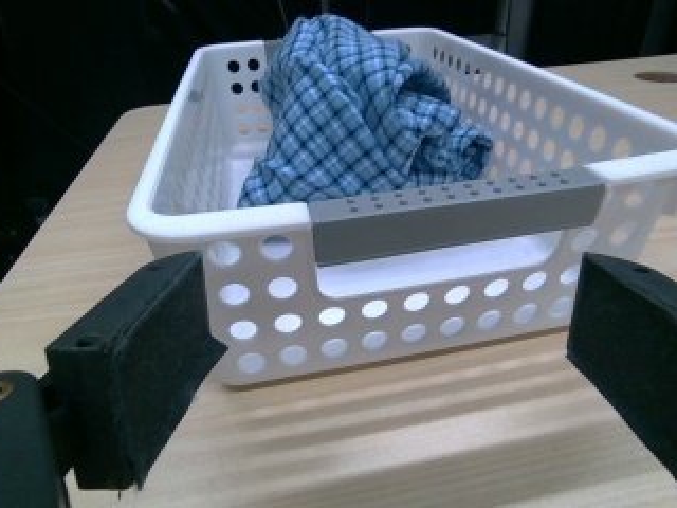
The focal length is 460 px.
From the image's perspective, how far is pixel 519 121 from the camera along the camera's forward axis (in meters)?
0.230

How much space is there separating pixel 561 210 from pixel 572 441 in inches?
2.75

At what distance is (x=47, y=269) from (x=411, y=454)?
202mm

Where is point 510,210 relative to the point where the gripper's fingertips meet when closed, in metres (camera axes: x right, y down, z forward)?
(0.032, -0.018, 0.007)

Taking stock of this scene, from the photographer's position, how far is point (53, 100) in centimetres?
140.6

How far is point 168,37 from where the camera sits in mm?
1512

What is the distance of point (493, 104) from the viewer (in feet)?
0.831

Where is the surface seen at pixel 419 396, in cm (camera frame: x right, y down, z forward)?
(2.7, 4.8, 15.3)

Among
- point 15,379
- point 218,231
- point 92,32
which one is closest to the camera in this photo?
point 15,379

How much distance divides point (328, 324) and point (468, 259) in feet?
0.319

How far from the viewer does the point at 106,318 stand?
2.75 inches

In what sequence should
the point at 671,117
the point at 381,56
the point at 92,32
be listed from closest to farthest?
1. the point at 381,56
2. the point at 671,117
3. the point at 92,32

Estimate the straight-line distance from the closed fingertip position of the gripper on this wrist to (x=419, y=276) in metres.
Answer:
0.100

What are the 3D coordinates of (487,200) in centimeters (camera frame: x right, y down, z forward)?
(3.8, -1.4, 11.6)

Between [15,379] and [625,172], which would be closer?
[15,379]

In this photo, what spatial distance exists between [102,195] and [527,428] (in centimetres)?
28.4

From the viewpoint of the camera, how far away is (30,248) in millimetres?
253

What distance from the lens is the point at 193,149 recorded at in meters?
0.206

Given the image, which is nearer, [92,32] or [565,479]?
[565,479]

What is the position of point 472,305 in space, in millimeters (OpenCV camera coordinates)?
(46, 18, 155)

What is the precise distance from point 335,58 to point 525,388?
0.168 metres

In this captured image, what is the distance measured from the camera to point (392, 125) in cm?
19.3

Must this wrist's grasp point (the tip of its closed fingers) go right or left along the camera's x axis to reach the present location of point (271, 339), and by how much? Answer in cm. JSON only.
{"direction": "left", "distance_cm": 3.4}

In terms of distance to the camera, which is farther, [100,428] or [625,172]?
[625,172]

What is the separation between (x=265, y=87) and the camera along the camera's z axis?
0.279 metres

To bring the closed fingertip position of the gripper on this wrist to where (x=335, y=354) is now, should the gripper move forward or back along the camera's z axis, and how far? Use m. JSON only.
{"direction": "forward", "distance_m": 0.046}
